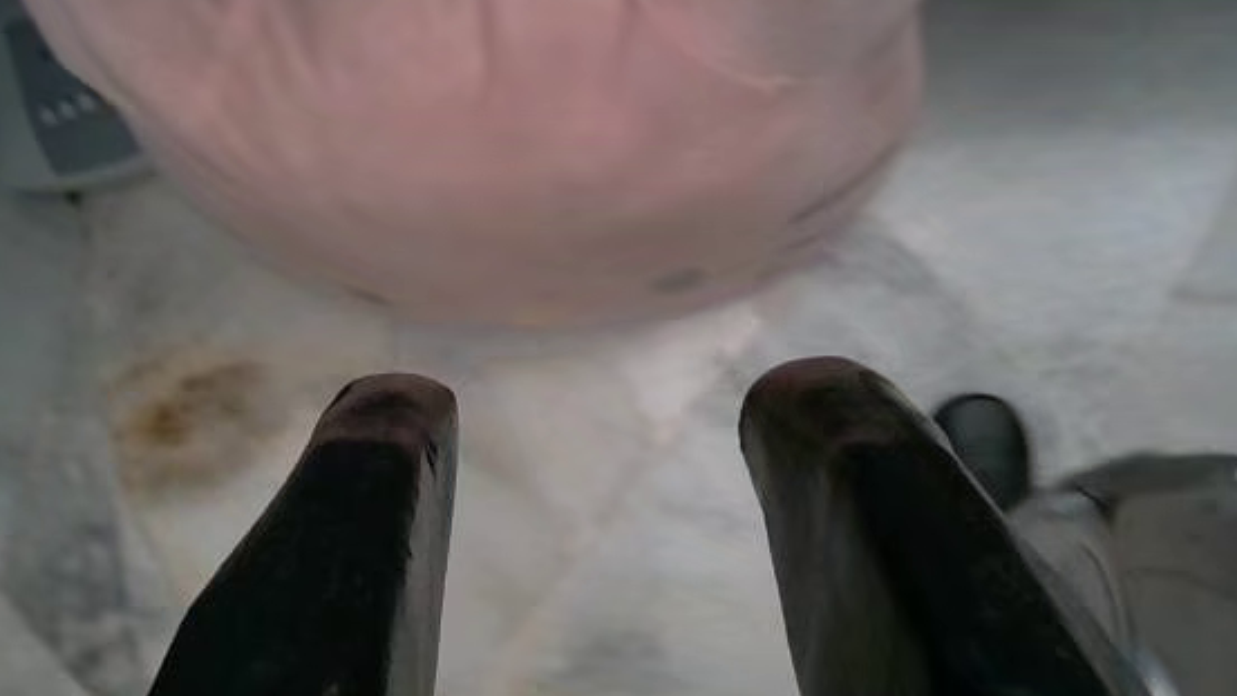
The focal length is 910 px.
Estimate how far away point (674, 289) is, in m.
0.532
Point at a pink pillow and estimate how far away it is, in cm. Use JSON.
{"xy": [493, 63], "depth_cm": 35.5}
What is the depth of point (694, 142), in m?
0.379
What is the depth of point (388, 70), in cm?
36.3
